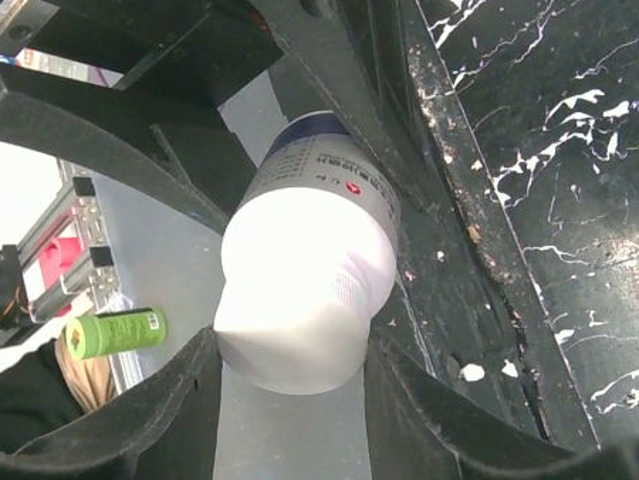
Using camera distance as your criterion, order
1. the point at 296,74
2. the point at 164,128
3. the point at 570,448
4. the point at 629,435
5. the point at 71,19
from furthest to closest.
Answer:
1. the point at 296,74
2. the point at 570,448
3. the point at 629,435
4. the point at 164,128
5. the point at 71,19

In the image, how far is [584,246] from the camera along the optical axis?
358 mm

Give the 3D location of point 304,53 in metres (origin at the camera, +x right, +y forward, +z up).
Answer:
(-0.004, 0.149, 0.049)

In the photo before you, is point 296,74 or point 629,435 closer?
point 629,435

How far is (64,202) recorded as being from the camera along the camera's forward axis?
32.25 inches

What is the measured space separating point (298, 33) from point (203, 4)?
3.7 cm

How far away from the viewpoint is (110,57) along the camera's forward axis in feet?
0.574

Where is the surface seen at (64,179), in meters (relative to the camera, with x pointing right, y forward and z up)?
(-0.392, 0.846, 0.093)

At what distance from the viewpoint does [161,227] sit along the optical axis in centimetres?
68.5

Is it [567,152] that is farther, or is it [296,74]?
[296,74]

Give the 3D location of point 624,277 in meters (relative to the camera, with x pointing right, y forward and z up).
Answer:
(0.186, 0.343, -0.023)

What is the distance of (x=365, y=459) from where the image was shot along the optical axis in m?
0.484

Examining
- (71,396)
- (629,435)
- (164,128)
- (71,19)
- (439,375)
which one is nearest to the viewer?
(71,19)

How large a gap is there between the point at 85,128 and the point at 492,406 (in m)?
0.350

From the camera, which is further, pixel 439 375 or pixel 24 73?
pixel 439 375

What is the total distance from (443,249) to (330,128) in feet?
0.871

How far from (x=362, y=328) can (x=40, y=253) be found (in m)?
0.915

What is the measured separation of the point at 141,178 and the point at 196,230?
466 millimetres

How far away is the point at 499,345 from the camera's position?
0.402m

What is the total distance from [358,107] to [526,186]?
0.257 metres

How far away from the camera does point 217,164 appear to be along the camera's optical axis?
19.9 centimetres

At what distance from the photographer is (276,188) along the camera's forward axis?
15.2 centimetres

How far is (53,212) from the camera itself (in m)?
0.845
